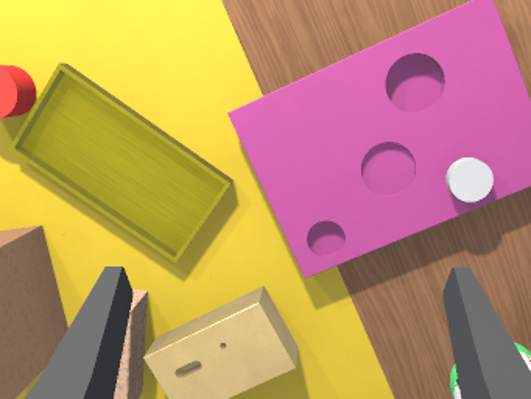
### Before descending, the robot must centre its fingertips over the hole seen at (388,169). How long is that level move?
51 millimetres

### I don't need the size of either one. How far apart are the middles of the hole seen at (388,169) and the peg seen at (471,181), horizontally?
52 millimetres

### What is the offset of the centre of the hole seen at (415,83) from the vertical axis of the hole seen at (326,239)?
117 millimetres

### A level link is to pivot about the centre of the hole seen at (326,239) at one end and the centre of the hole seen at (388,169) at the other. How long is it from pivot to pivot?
63 millimetres

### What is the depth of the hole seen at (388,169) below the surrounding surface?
4 millimetres

